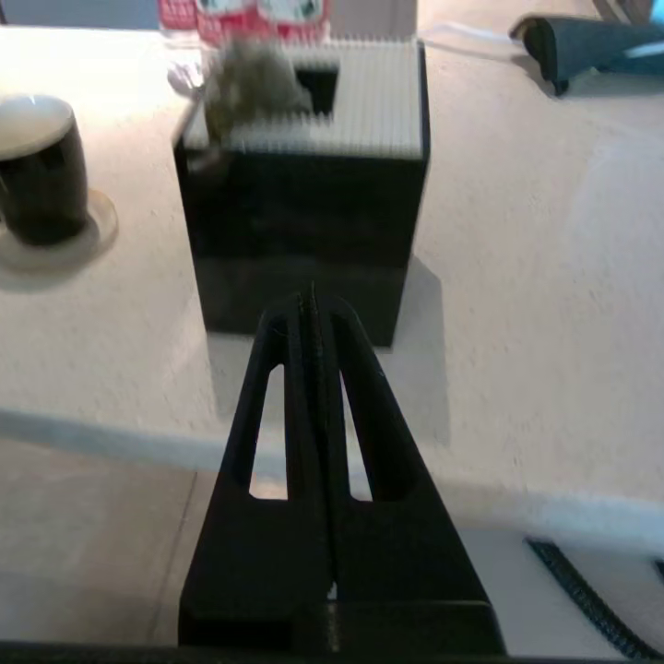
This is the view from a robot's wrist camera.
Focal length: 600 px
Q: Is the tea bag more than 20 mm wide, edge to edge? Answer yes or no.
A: yes
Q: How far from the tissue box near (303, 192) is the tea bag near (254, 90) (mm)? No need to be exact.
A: 55
